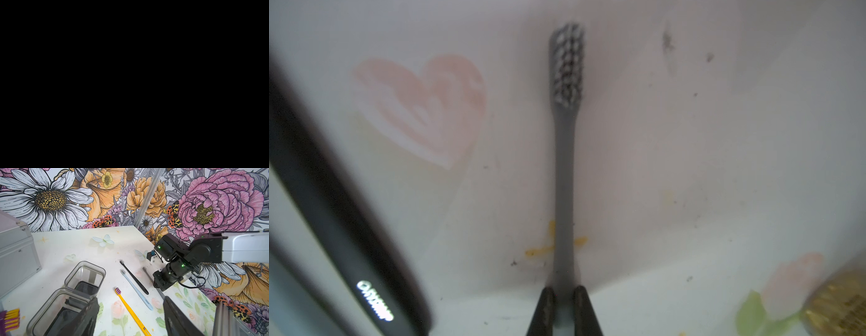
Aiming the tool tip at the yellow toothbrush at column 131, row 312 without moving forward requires 1 millimetre to the left and 230 millimetres down.
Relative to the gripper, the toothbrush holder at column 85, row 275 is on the left.
